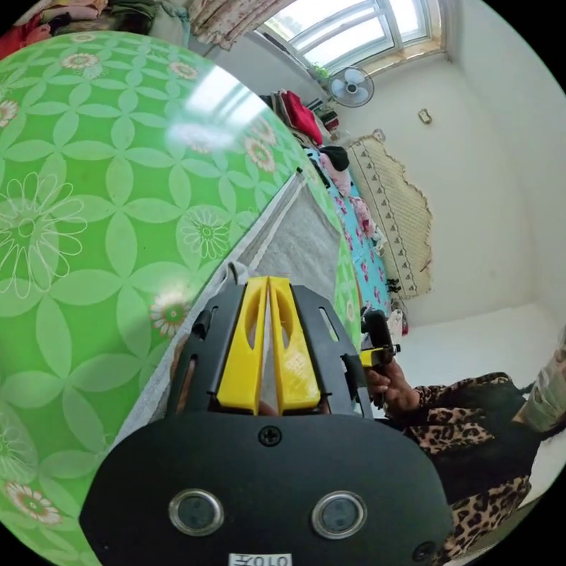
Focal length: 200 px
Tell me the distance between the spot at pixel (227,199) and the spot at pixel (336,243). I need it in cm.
About 44.8 cm.

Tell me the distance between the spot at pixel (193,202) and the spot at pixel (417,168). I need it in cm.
About 340.2 cm.

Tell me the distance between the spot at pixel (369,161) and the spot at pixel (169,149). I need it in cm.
About 323.3 cm.

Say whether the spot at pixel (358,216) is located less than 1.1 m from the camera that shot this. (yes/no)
No.

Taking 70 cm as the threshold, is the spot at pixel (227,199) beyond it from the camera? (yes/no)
No.

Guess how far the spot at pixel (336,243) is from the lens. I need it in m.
About 0.690 m.

